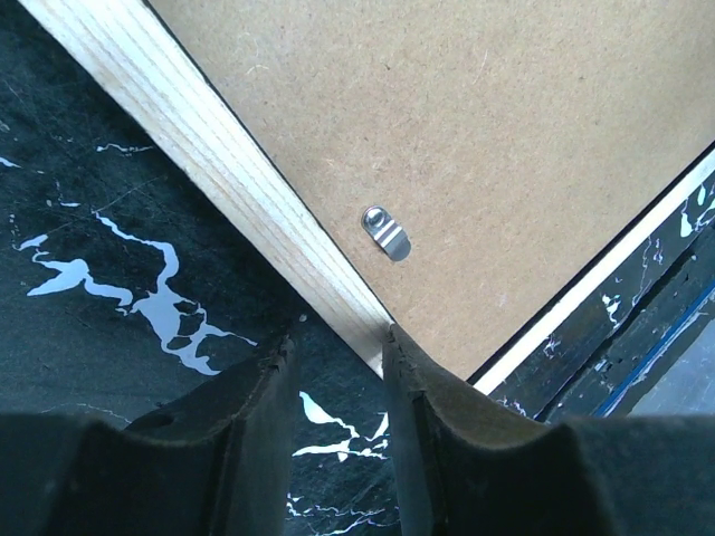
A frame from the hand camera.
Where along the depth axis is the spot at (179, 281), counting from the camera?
0.126 metres

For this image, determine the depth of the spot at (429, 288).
0.159 metres

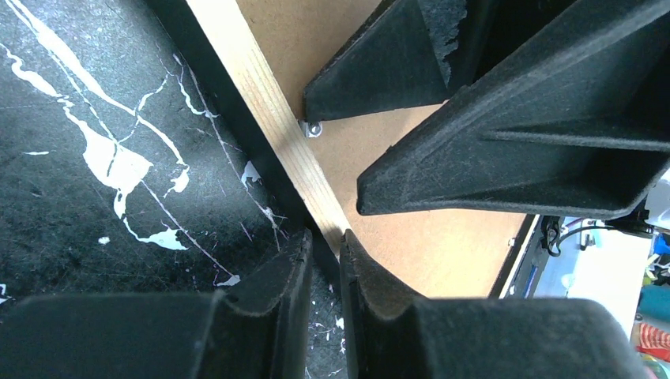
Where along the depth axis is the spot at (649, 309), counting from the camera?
2.138 metres

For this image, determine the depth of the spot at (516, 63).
0.076 metres

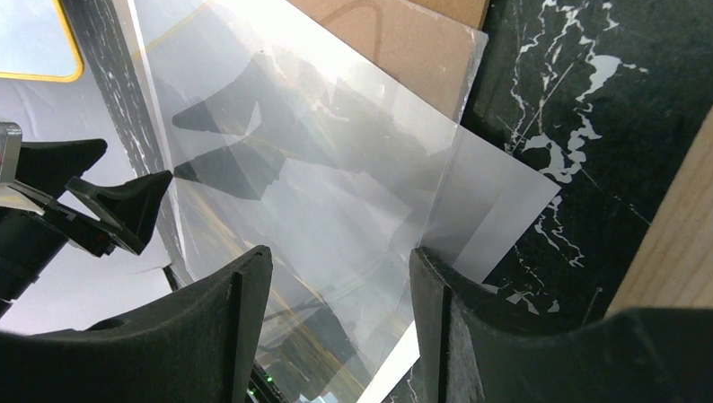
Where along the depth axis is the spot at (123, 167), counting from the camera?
0.611 metres

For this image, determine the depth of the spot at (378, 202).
0.160 metres

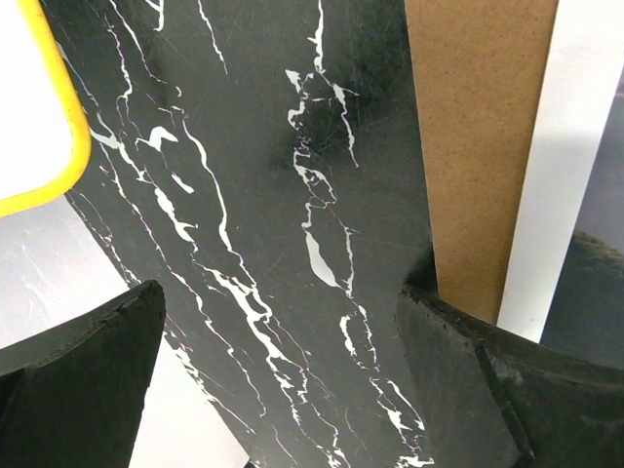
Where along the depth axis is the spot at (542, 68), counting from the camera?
0.090 metres

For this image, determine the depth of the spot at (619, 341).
0.121 metres

